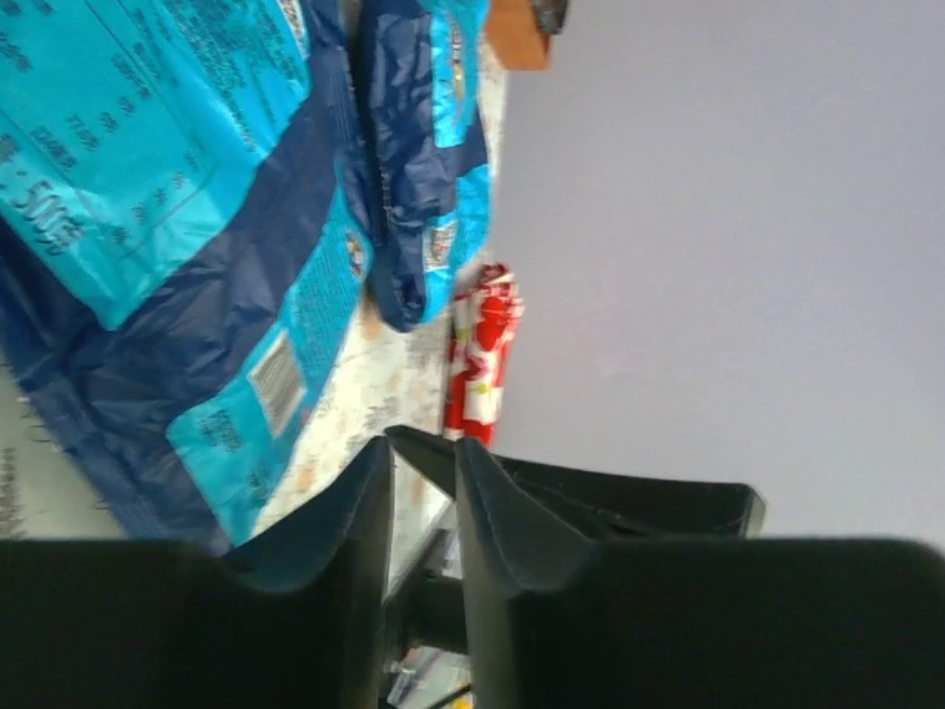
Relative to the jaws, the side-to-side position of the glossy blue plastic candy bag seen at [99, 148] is 6.5cm to the left.
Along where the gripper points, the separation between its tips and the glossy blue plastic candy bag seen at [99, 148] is 3.2cm.
